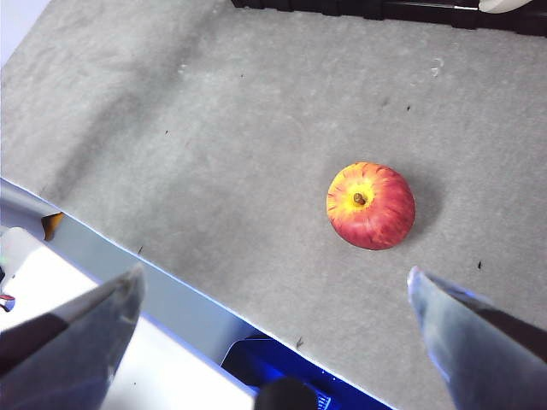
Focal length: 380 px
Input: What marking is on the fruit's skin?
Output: Red and yellow streaks
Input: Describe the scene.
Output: A red and yellow apple sits on a flat grey surface with a few small dark specks. Blurry gripper fingers show at the lower left and right, with a white surface and something dark blue along the bottom. A black object runs along the top edge.
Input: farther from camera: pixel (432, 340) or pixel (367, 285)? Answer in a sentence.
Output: In this photo, of pixel (432, 340) and pixel (367, 285), the more distant one is pixel (367, 285).
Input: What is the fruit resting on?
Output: A grey surface
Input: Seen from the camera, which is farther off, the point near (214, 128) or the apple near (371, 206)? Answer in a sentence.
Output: Between the point near (214, 128) and the apple near (371, 206), the one lying at greater depth is the point near (214, 128).
